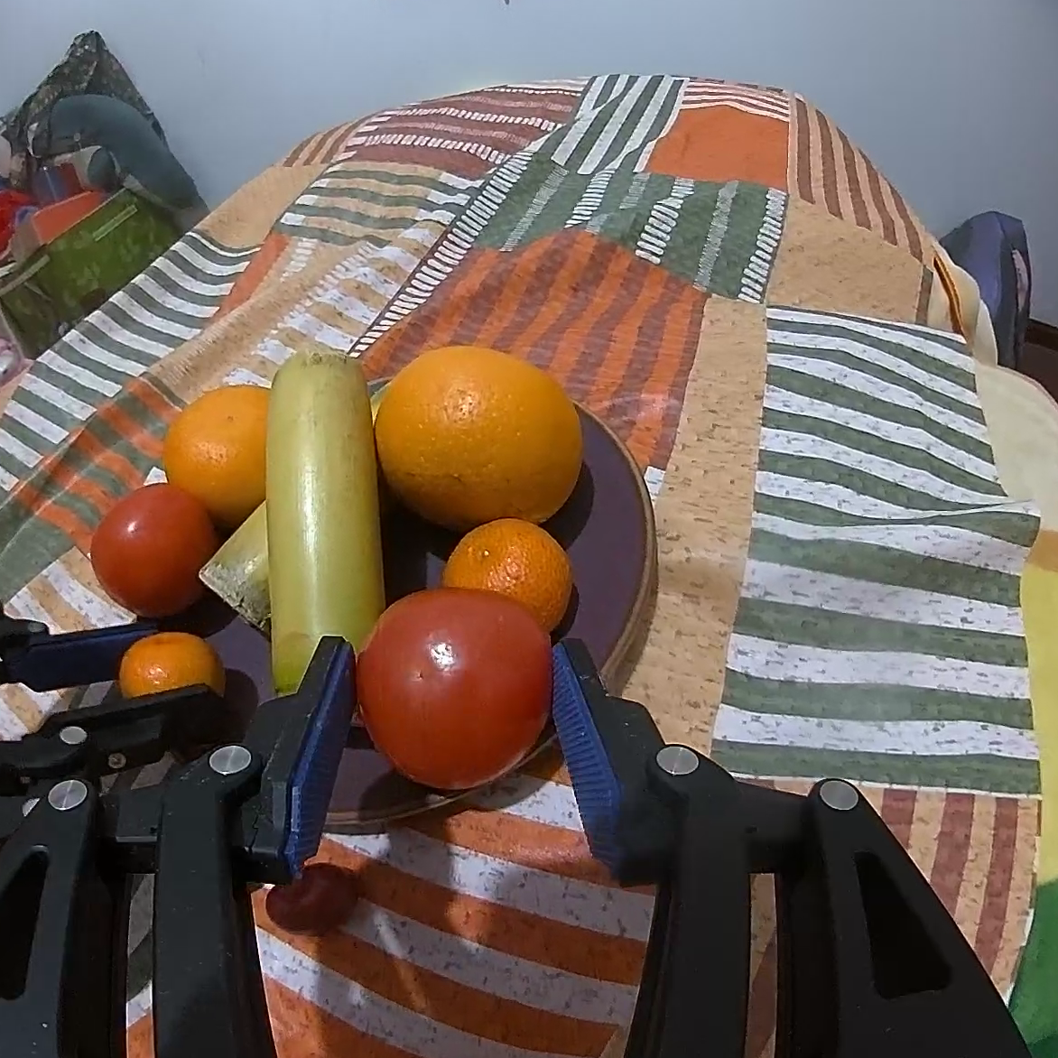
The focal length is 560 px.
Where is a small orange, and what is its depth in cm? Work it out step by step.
Pixel: (510, 559)
Endpoints: (460, 542), (571, 591)
Apparent span = sqrt((571 - 460)**2 + (591 - 542)**2) = 121 px
Physical span ~ 3.4 cm
Distance = focal length * physical span / apparent span = 560 * 3.4 / 121 = 15.7 cm
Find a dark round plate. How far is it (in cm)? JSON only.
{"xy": [606, 522], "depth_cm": 17.4}
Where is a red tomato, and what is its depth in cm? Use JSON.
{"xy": [455, 669], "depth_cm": 10.6}
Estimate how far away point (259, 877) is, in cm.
6.3
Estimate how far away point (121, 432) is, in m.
0.303
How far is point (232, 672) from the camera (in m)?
0.185
